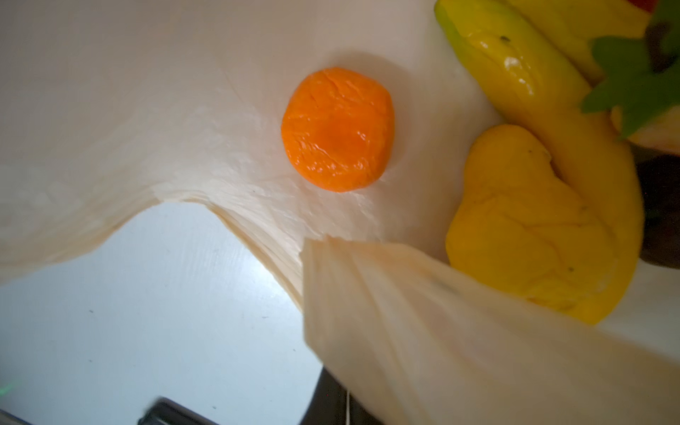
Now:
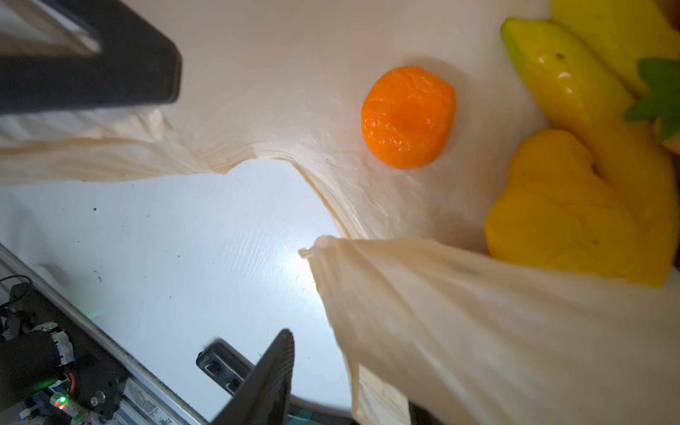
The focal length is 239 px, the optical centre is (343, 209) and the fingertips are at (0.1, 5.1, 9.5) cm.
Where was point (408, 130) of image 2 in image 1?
[341, 150]
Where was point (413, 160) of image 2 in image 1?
[354, 183]
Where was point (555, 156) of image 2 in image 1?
[513, 160]
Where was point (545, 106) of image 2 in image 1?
[493, 97]
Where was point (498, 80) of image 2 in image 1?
[438, 71]
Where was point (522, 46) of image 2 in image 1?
[461, 29]
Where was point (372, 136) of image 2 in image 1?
[298, 163]
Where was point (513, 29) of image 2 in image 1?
[448, 8]
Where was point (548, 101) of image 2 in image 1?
[496, 92]
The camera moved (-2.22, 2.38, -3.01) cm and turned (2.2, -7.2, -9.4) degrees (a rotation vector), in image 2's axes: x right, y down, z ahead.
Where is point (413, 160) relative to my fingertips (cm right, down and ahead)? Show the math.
In image 1: (354, 183)
Lens distortion: small
Without the rotation = (354, 183) rotated by (-2.2, 7.2, 9.4) degrees = (388, 197)
Disparity in y = 197 − 160 = 37 px
Pixels from centre = 197 − 209 = -12 px
Depth = (focal length × move down − pixels from centre × move ahead) ÷ disparity = (239 × 2.38 − (-12) × (-3.01)) ÷ 37 = (568.82 − 36.12) ÷ 37 = 532.7 ÷ 37 = 14.4 cm
Right of the camera ≈ 4.2 cm
Down from the camera ≈ -2.7 cm
Offset = (right, down, depth) − fingertips = (4.2, -2.7, 14.4) − (0.1, 5.1, 9.5) = (4.1, -7.8, 4.9) cm
Between the fingers? no
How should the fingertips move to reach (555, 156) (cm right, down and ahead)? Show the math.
In image 1: (513, 160)
Lens distortion: small
Without the rotation = (513, 160) rotated by (-2.2, 7.2, 9.4) degrees = (568, 199)
Disparity in y = 199 − 156 = 43 px
Pixels from centre = 199 − 209 = -10 px
Depth = (focal length × move down − pixels from centre × move ahead) ÷ disparity = (239 × 2.38 − (-10) × (-3.01)) ÷ 43 = (568.82 − 30.1) ÷ 43 = 538.72 ÷ 43 = 12.5 cm
Right of the camera ≈ 11.2 cm
Down from the camera ≈ -2.6 cm
Offset = (right, down, depth) − fingertips = (11.2, -2.6, 12.5) − (0.1, 5.1, 9.5) = (11.1, -7.7, 3.0) cm
Between the fingers? no
